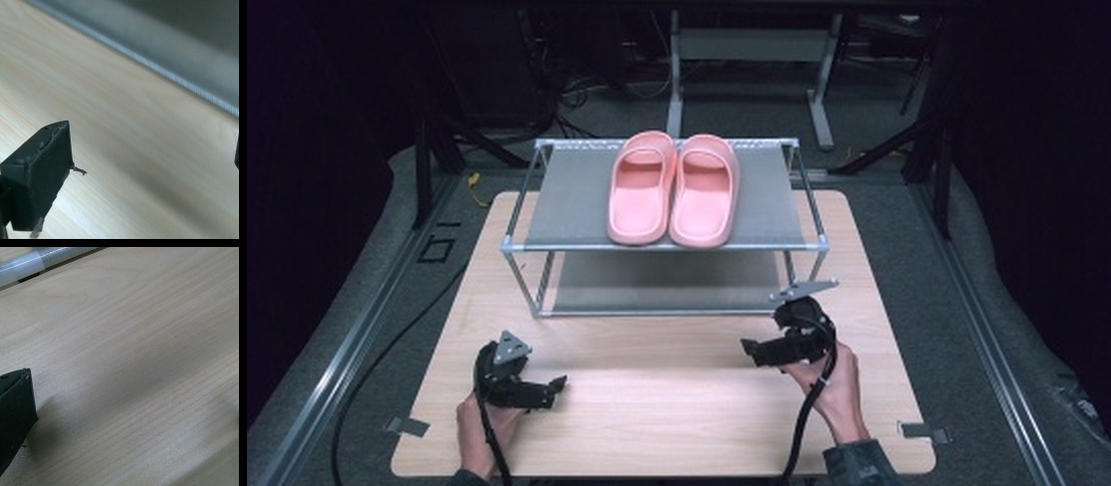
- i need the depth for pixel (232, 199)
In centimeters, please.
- 17.2 cm
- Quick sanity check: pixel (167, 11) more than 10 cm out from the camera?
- Yes
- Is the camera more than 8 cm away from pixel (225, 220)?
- Yes
